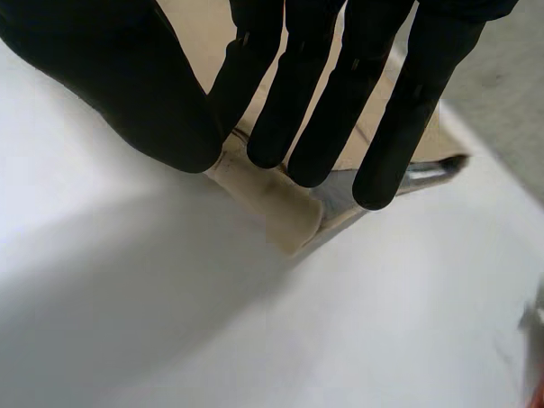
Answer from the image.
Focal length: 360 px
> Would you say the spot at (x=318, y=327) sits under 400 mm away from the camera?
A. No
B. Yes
B.
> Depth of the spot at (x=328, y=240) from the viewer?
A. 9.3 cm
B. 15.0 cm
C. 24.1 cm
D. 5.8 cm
C.
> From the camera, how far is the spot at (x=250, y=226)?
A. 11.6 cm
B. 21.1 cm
B.
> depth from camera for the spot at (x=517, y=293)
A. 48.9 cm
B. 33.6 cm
B.
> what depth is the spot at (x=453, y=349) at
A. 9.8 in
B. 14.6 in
A.
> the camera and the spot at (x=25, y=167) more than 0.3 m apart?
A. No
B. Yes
A.
